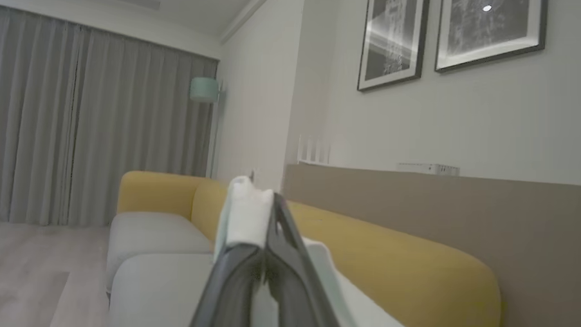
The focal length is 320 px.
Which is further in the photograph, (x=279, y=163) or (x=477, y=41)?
(x=279, y=163)

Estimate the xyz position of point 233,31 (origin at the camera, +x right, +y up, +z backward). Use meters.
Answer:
(-0.620, 1.421, -3.375)

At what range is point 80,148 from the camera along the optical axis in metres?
3.071

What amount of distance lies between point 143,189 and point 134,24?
194.2cm

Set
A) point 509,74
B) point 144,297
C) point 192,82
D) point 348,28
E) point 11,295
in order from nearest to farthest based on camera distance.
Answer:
point 144,297 → point 509,74 → point 11,295 → point 348,28 → point 192,82

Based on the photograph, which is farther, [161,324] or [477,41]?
[477,41]

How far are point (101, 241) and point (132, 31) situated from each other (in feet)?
7.351

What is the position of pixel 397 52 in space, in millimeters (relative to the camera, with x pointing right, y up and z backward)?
(543, 569, -1684)

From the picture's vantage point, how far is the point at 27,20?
2.841 metres

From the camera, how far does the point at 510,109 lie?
119.0 cm

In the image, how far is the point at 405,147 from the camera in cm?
158.5

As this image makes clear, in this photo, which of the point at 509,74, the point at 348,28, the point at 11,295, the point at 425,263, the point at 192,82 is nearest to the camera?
the point at 425,263

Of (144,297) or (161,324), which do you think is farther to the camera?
(144,297)

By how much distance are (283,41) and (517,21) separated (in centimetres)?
144.8

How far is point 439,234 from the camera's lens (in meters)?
1.055

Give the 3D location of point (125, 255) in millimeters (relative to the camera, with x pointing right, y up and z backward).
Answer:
(-819, -458, -1461)

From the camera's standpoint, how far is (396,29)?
1710 mm

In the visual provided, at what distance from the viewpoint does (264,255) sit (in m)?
0.077

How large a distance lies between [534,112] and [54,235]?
3.335 metres

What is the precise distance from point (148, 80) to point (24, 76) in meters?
1.184

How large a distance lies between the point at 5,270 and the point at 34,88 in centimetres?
198.9

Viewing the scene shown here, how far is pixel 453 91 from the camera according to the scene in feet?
4.588

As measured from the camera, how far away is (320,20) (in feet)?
7.074
